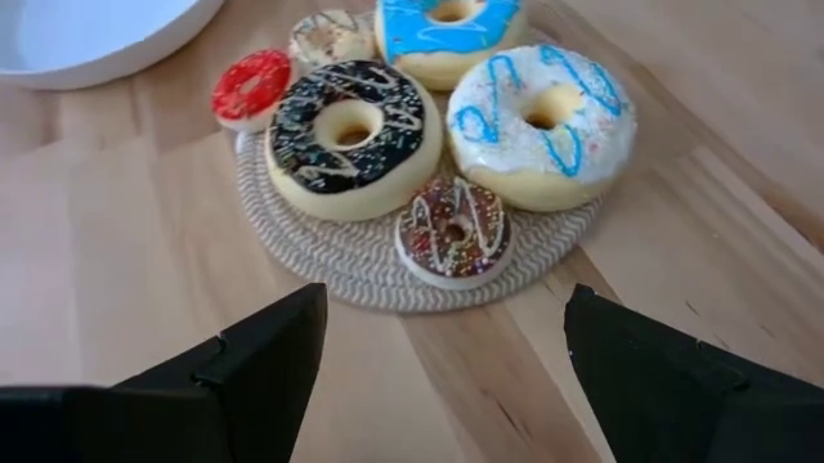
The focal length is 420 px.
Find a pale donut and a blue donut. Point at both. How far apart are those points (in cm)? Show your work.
Pale donut: pixel (328, 37), depth ≈ 21.9 cm
Blue donut: pixel (444, 25), depth ≈ 20.3 cm
Offset across the image ≈ 6.0 cm
Depth offset = 21.9 − 20.3 = 1.6 cm
Total distance = √(offset across the image² + depth offset²) = √(6.0² + 1.6²) = 6.2 cm
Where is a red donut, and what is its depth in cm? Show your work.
Pixel: (251, 82)
Edges: (228, 126), (273, 49)
Size in the image = √((273 − 228)² + (126 − 49)²) = 89 px
Physical size ≈ 4.7 cm
Distance from the camera = focal length × physical size / size in the image = 420 × 4.7 / 89 = 22.2 cm
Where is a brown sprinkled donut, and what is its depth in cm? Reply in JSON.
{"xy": [451, 229], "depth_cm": 16.5}
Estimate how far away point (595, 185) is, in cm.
16.4
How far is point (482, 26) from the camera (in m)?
0.200
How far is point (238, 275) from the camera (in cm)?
19.3
